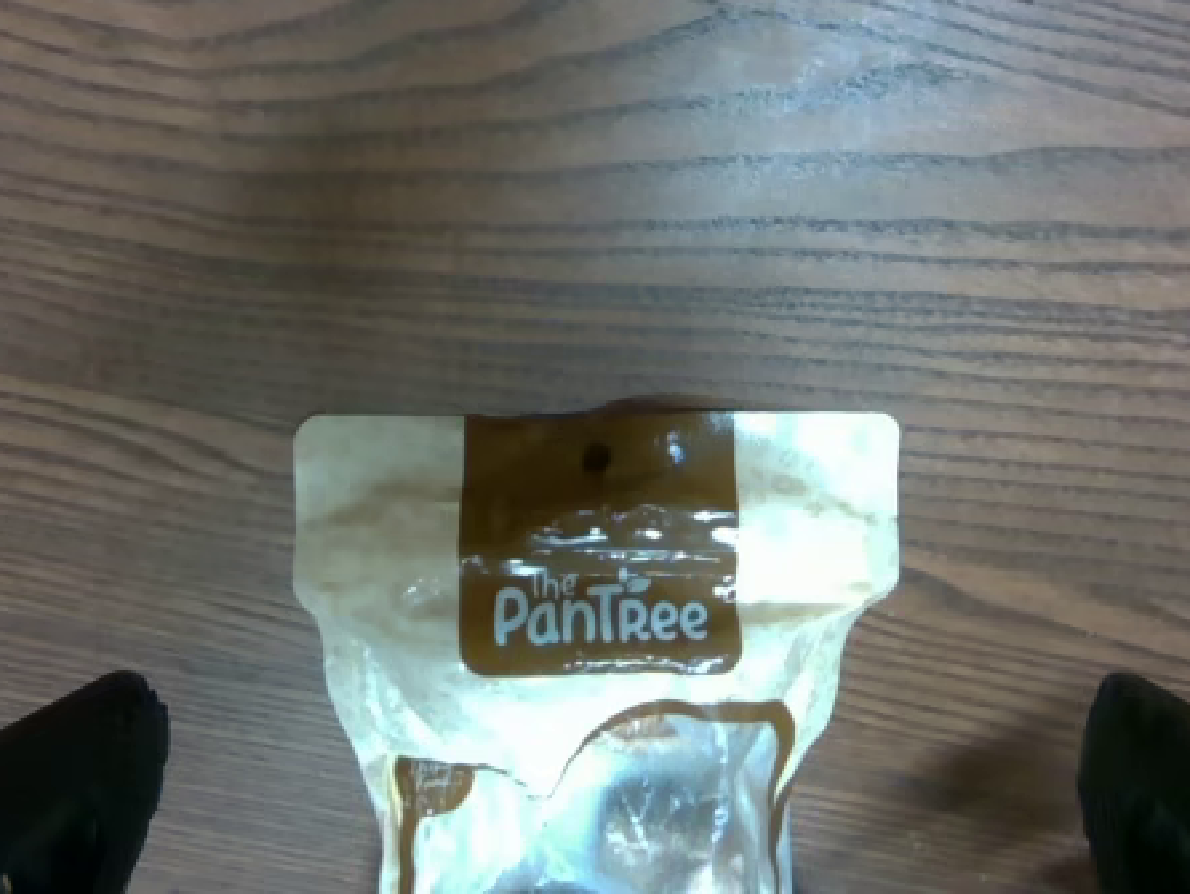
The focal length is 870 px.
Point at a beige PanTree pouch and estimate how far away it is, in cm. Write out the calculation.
Location: (590, 577)
Edges: (326, 652), (841, 652)
Apparent size = 841 - 326 = 515 px
Physical size: about 13.7 cm
Depth = focal length * physical size / apparent size = 870 * 13.7 / 515 = 23.1 cm
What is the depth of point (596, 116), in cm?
20.3
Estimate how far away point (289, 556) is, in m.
0.237
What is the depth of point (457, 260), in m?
0.213
